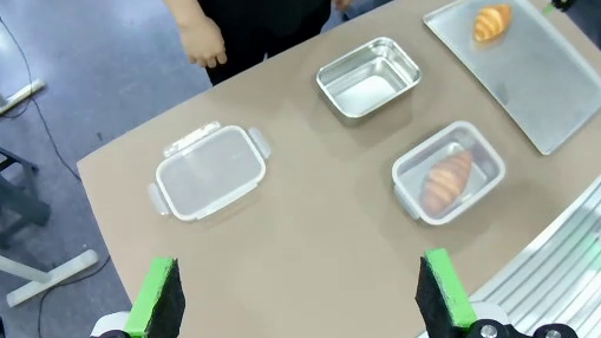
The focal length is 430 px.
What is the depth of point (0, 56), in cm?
206.0
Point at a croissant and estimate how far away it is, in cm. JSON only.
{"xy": [494, 18], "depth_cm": 87.3}
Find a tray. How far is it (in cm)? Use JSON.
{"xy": [533, 71], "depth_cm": 86.5}
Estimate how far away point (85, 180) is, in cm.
76.8
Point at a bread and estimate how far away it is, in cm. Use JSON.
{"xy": [446, 181], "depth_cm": 72.5}
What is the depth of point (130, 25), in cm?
210.1
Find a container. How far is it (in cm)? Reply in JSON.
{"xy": [412, 168], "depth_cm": 76.4}
